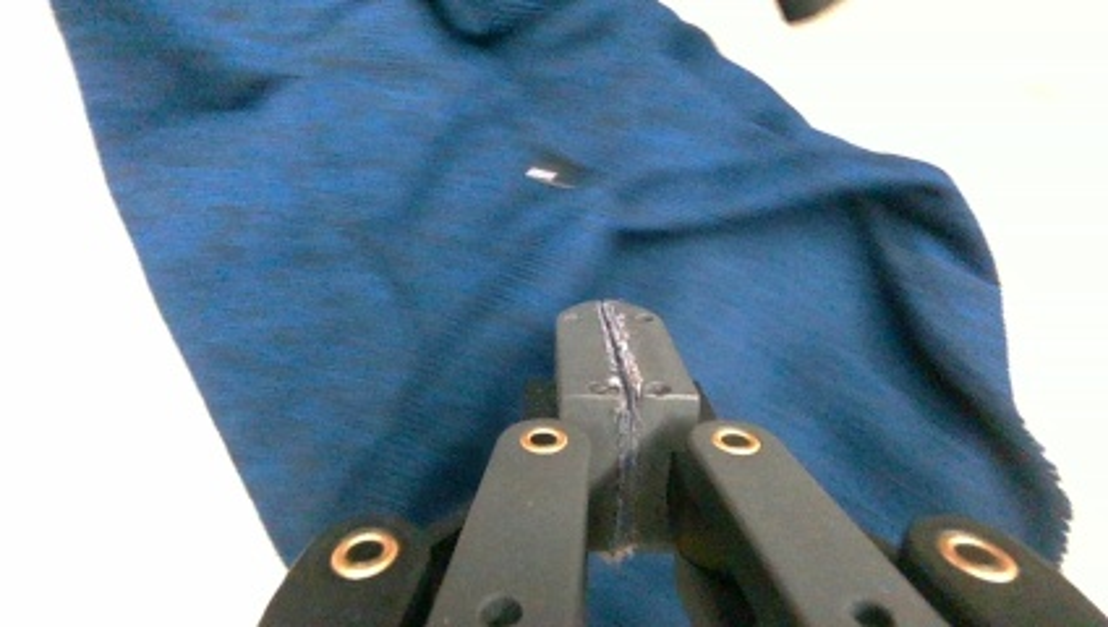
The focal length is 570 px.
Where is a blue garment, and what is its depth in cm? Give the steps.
Pixel: (327, 131)
Edge pixels: (147, 279), (996, 279)
Size in pixels = 996 - 147 = 849 px
True size ≈ 25.0 cm
Distance = focal length * true size / size in pixels = 570 * 25.0 / 849 = 16.8 cm
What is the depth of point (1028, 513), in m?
0.143
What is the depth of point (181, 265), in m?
0.153
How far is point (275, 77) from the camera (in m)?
0.183
